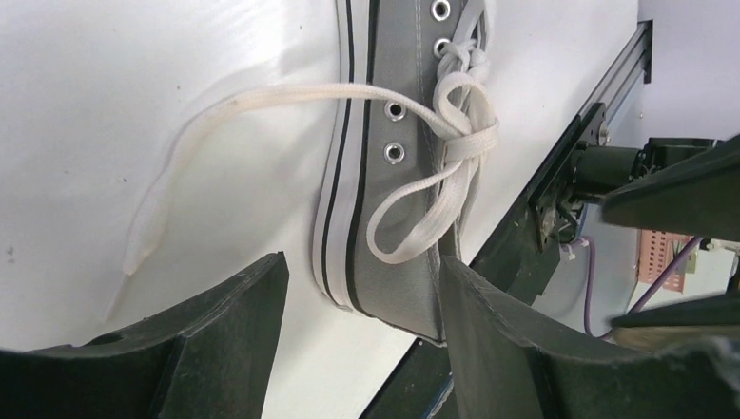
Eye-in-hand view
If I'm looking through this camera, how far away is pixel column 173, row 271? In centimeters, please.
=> ~15.5cm.
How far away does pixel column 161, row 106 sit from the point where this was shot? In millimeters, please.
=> ~142mm.
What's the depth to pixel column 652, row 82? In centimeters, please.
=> ~61.8cm.
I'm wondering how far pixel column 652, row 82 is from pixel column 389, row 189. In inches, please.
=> ~25.3in.
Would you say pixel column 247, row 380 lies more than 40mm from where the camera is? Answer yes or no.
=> Yes.
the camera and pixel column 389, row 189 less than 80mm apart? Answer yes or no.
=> No.
